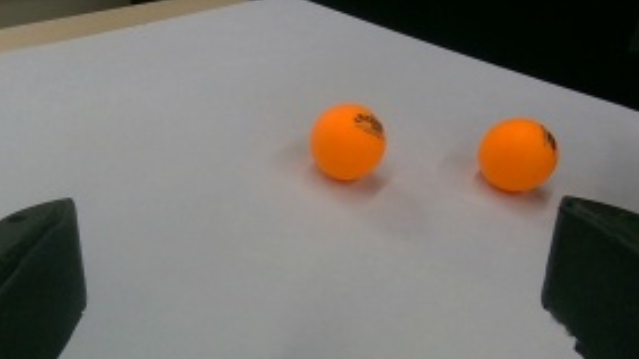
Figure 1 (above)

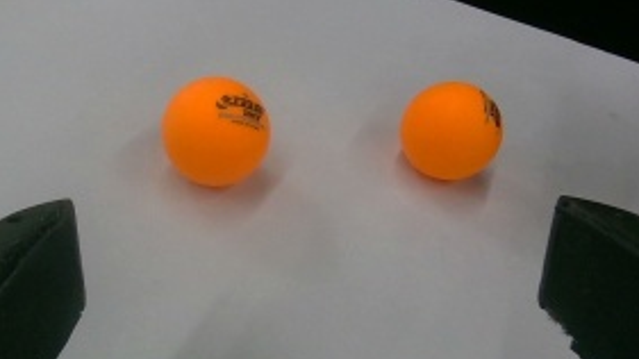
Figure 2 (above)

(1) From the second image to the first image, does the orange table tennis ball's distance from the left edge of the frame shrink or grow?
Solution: grow
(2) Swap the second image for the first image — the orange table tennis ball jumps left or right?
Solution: right
